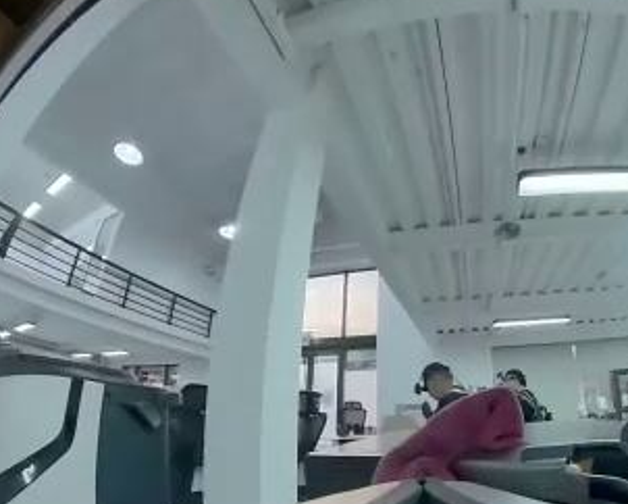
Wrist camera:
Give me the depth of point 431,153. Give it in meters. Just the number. 2.10
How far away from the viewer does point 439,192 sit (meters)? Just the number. 2.43
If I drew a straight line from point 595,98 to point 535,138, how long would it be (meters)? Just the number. 0.47
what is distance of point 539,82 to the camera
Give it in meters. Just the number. 1.44
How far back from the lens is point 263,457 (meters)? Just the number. 0.86
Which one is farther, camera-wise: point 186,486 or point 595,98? point 186,486
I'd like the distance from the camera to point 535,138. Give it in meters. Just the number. 1.75
